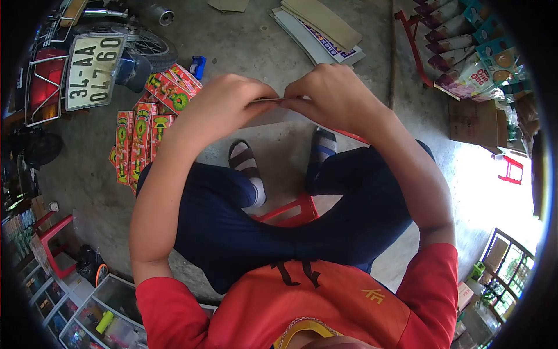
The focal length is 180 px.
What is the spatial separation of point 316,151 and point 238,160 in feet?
0.974

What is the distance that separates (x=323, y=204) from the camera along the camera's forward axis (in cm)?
72.3

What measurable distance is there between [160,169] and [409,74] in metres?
1.042

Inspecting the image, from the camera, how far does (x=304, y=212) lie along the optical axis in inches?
23.91

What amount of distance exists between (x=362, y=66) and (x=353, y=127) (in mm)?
670

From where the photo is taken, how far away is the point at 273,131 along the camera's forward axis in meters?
0.678

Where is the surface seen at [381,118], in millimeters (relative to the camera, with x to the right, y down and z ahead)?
(124, -65, 171)

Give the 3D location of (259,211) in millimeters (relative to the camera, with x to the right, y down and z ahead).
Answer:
(-56, 154, 747)

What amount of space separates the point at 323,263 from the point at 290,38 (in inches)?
30.70

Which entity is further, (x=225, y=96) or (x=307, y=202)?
(x=307, y=202)

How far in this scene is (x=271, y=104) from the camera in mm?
248

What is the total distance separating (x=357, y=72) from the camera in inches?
24.51

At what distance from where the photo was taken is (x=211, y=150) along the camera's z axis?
0.696 m

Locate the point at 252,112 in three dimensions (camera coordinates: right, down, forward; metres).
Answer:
(-0.027, -0.083, 0.227)

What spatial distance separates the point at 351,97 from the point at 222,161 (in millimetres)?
595

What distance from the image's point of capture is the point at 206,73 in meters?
0.613

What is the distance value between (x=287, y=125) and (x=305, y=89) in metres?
0.485

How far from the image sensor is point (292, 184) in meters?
0.735

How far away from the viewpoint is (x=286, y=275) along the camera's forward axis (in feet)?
0.944
